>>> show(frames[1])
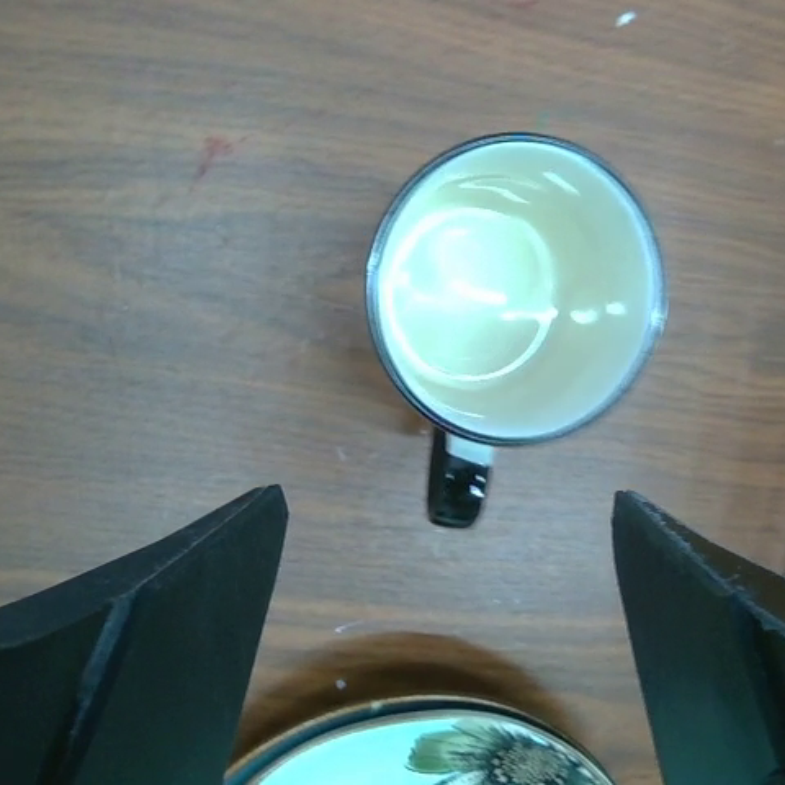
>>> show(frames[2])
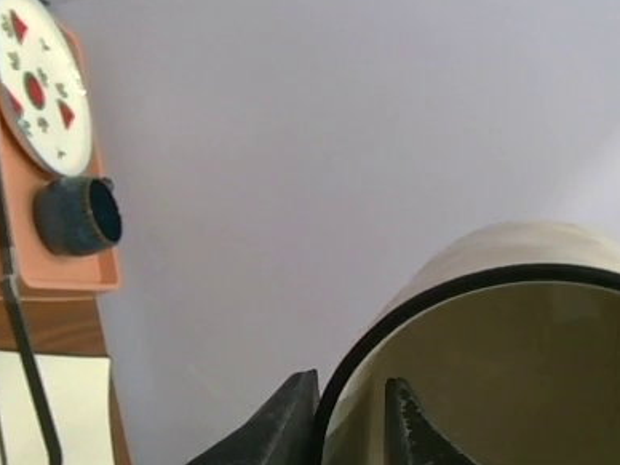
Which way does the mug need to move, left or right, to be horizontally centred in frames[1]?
left
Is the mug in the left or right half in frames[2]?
left
